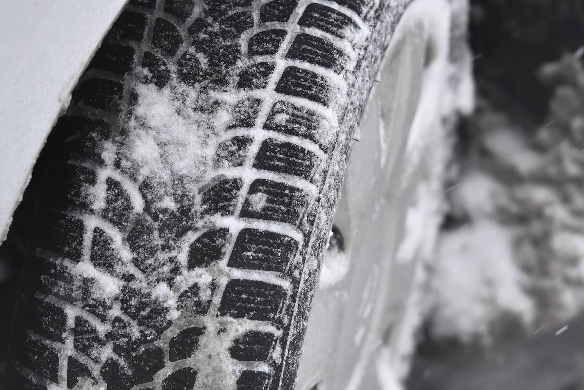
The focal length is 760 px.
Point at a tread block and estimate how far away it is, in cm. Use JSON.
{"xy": [263, 251], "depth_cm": 44.4}
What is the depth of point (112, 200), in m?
0.443
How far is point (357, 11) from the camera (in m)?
0.468
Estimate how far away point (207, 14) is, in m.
0.458
